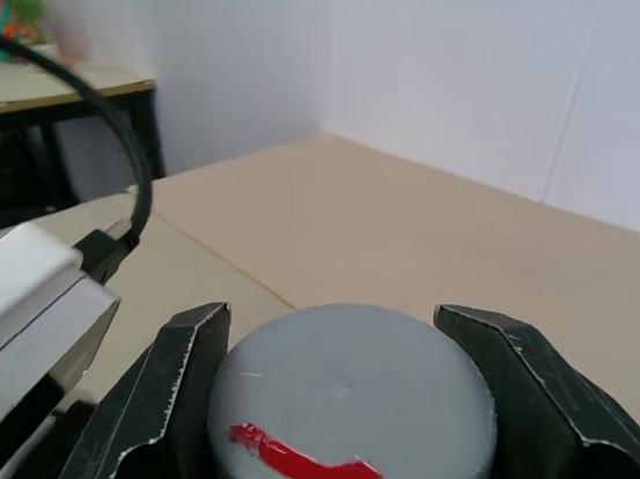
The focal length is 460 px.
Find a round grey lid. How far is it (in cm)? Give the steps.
Location: (350, 417)
Edges: (208, 415), (493, 415)
Size in the image = 493 - 208 = 285 px
Physical size: about 4.5 cm
Distance from the camera = focal length * physical size / size in the image = 460 * 4.5 / 285 = 7.3 cm
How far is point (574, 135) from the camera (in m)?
0.543
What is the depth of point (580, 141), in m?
0.541
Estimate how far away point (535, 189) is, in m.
0.597
